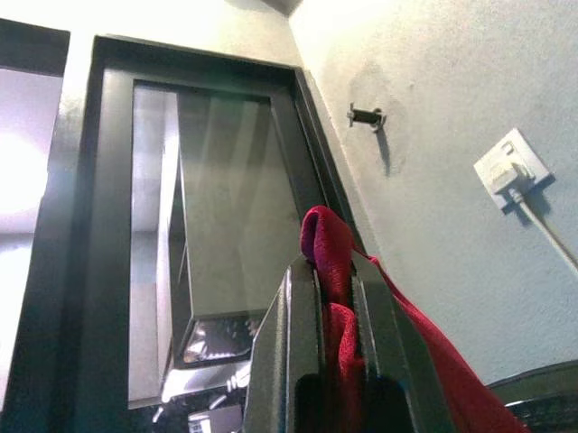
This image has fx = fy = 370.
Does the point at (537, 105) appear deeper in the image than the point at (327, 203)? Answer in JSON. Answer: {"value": false}
